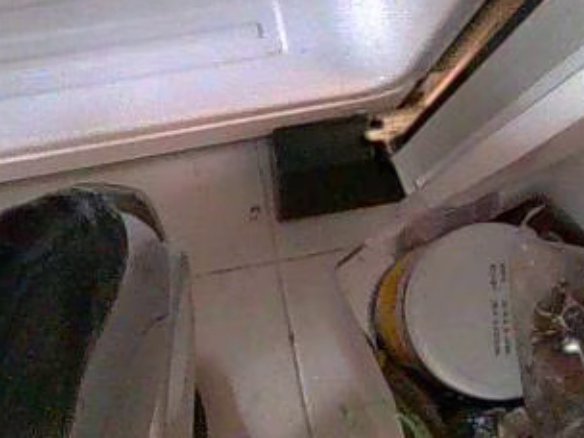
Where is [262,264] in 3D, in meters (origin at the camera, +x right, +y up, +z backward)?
(-0.021, -0.032, -0.562)

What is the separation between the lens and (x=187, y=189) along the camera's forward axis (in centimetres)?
56.0

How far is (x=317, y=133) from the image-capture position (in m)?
0.534

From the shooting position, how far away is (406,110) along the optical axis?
0.435 meters

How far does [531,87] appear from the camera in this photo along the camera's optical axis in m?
0.281

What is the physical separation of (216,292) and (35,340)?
1.586ft

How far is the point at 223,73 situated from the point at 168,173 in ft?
0.350

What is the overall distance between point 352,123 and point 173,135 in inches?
4.81

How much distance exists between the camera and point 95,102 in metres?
0.473

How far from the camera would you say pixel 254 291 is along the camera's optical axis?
562 millimetres

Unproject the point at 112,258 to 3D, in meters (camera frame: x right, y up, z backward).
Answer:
(-0.024, -0.005, -0.103)

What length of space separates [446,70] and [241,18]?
0.168 m

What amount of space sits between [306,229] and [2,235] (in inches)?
19.07

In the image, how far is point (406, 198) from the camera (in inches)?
18.53

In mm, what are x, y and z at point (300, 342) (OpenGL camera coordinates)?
(6, -87, -561)

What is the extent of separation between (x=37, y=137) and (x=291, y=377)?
0.241m

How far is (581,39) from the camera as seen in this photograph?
23.5 cm

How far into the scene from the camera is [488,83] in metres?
0.321
